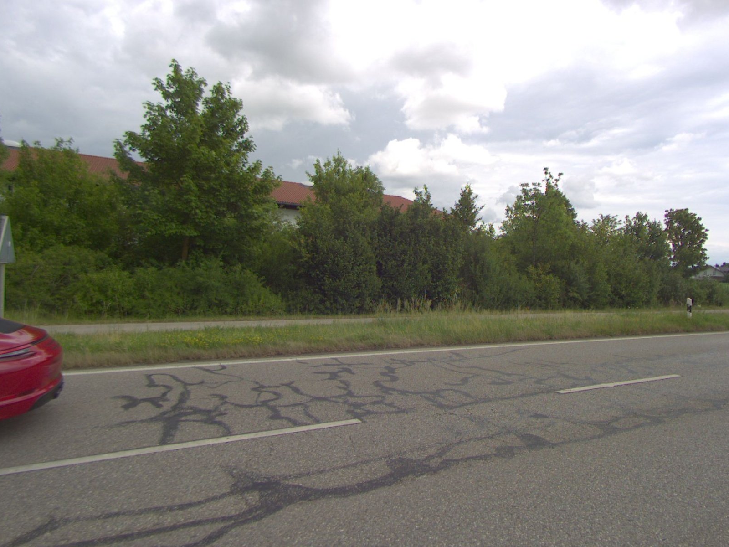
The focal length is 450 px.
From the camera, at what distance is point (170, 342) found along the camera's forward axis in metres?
7.67

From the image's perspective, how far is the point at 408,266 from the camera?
18.8m

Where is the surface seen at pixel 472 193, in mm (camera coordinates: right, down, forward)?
(5552, -3929, 22841)

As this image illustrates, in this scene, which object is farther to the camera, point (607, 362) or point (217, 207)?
point (217, 207)

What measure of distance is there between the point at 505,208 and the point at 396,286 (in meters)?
10.5

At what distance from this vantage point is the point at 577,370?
23.5 feet

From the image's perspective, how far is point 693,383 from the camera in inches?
255

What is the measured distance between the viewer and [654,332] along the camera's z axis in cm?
1284

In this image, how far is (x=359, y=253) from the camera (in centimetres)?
1743

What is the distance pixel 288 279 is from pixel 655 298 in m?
24.0

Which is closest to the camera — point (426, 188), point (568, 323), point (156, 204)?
point (568, 323)

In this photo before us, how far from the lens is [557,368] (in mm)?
7321

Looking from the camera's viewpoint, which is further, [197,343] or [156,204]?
[156,204]

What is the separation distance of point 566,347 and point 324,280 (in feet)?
30.1

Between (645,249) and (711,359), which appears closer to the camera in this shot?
(711,359)

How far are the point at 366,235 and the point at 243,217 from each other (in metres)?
4.73

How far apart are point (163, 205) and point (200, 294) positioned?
129 inches

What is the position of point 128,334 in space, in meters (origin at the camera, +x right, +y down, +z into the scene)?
(-2.20, 0.55, 4.30)

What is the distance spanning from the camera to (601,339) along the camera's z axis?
11.0 metres

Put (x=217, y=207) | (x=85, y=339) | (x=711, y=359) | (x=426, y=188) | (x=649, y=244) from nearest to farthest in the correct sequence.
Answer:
(x=85, y=339) < (x=711, y=359) < (x=217, y=207) < (x=426, y=188) < (x=649, y=244)

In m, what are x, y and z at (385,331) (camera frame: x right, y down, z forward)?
(0.46, 1.21, 9.77)

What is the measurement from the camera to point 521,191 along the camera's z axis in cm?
2457

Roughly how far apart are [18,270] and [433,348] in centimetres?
1149
